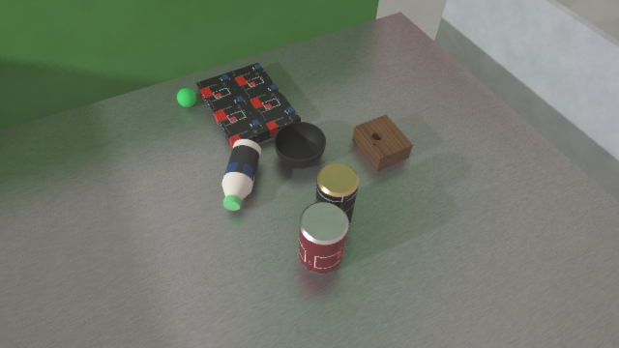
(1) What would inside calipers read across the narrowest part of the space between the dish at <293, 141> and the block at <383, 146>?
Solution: 6.4 centimetres
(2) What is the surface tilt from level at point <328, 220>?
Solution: 0°
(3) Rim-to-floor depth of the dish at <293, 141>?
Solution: 3.5 centimetres
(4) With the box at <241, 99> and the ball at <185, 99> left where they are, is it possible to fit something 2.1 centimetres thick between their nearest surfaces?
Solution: no
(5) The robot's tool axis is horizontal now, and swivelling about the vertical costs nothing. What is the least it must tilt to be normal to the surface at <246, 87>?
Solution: 90°
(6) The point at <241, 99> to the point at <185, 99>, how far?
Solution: 11.7 centimetres
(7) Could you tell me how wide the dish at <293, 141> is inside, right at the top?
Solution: 9.6 centimetres
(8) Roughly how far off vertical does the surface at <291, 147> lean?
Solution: 90°
